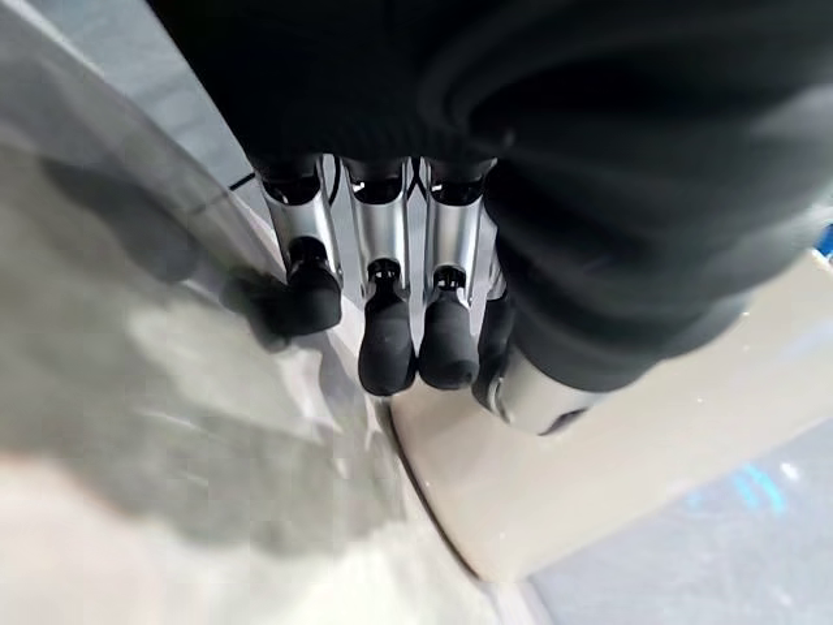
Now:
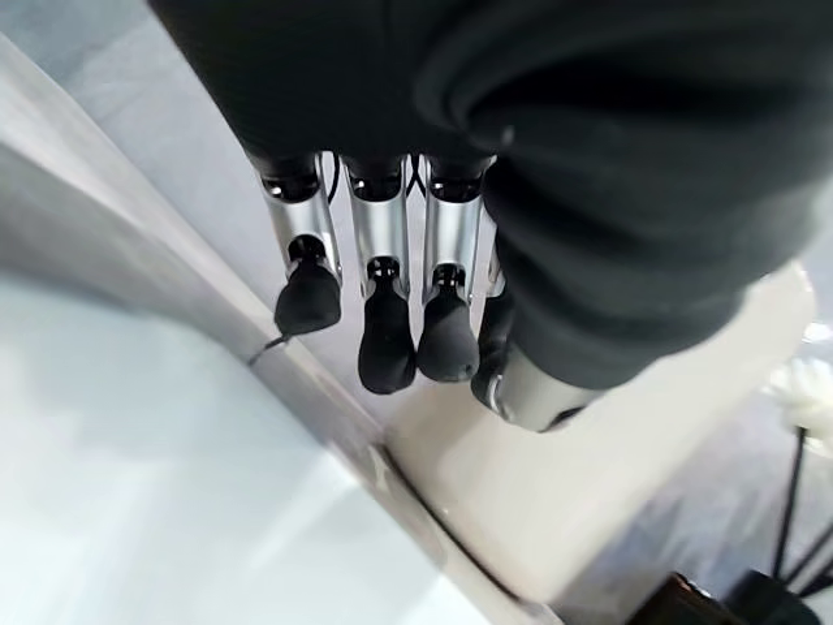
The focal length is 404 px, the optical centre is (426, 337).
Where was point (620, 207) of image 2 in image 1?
on the gripper
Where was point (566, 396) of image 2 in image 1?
on the gripper
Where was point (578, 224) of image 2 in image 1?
on the gripper
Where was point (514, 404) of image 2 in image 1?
on the gripper
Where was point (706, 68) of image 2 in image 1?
on the gripper
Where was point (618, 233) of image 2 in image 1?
on the gripper
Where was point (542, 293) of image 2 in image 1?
on the gripper
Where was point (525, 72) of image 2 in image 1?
on the gripper
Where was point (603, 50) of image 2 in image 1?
on the gripper
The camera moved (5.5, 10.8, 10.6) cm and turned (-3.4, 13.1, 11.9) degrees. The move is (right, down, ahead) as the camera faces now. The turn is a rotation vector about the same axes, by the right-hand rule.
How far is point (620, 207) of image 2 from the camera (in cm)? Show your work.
Same point in image 1: it moves with the camera, so can't triangulate
Estimated depth ~ 4.7 cm
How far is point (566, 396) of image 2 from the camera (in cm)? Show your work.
Same point in image 1: it moves with the camera, so can't triangulate
Estimated depth ~ 8.6 cm
